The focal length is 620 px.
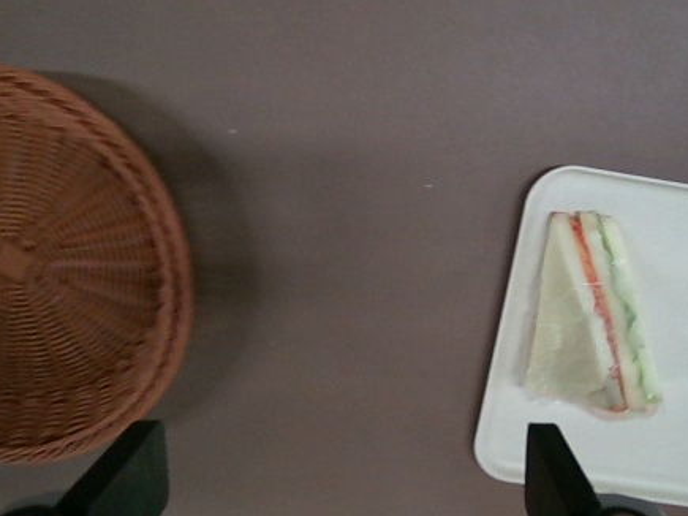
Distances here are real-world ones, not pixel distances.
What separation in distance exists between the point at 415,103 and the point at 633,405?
0.261 meters

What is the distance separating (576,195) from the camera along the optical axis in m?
0.445

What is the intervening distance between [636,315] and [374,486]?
260 mm

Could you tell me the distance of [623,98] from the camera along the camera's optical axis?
424 mm

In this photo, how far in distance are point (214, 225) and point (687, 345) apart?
0.384m

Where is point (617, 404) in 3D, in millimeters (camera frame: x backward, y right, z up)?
(-412, 189, -101)

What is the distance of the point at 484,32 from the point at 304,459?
37.1cm

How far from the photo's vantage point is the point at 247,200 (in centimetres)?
47.1

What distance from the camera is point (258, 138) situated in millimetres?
457

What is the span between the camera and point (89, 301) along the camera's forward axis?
489mm

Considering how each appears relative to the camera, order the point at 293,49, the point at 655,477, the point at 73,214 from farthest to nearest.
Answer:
the point at 655,477 > the point at 73,214 > the point at 293,49

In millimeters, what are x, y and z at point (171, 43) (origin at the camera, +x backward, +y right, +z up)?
(-445, -123, 154)

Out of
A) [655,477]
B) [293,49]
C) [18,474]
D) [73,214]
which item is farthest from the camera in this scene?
[18,474]

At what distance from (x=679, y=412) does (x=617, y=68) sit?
28.1 cm

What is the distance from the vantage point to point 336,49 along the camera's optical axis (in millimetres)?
435

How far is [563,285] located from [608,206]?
0.068m

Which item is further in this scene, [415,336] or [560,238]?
[415,336]

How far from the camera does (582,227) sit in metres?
0.447

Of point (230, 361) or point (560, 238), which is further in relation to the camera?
point (230, 361)

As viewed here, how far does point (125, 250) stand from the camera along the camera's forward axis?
0.474 m

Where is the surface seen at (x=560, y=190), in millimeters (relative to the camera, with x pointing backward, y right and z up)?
(-444, 162, 50)

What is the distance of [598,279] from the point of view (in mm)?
447

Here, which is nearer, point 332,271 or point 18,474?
point 332,271
